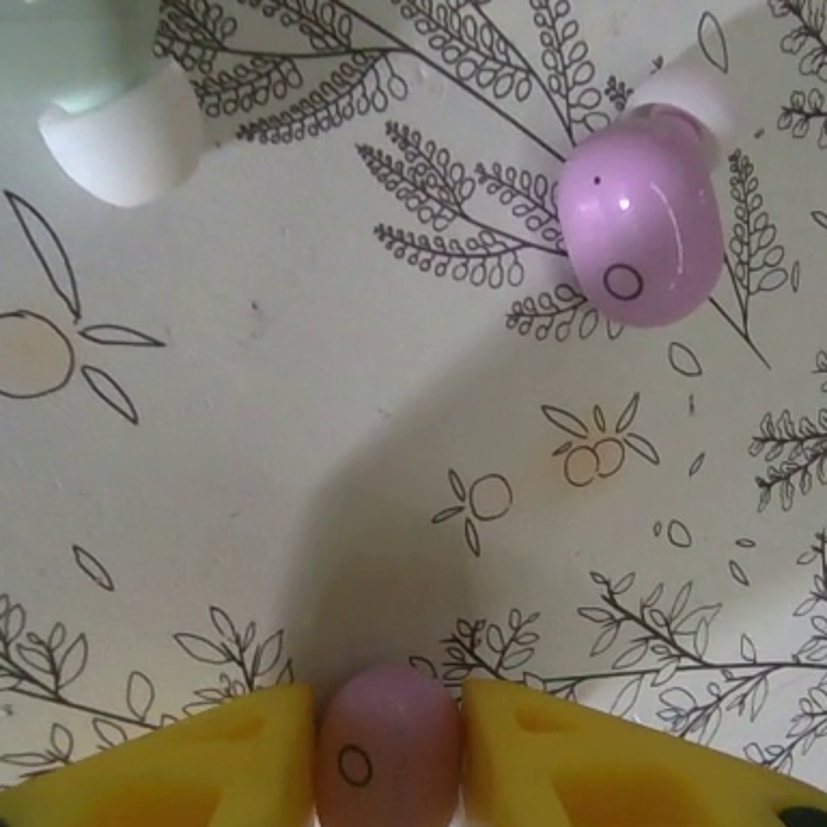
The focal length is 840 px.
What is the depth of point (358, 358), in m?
0.087
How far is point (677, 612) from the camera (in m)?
0.114
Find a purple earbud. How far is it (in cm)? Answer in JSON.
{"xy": [636, 190], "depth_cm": 8.0}
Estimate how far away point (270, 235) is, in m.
0.080
